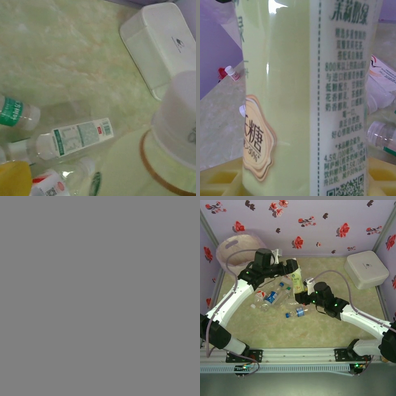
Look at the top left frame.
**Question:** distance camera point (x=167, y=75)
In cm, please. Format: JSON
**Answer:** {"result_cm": 56.0}

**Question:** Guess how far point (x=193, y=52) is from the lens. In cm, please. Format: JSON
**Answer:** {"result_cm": 65.7}

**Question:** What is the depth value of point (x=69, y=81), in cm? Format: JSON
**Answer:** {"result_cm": 47.4}

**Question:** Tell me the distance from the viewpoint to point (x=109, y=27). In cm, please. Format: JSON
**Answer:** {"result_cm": 59.7}

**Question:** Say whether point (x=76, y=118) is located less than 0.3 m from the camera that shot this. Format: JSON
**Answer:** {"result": false}

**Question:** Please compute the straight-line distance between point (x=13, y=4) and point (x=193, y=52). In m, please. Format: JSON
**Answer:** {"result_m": 0.505}

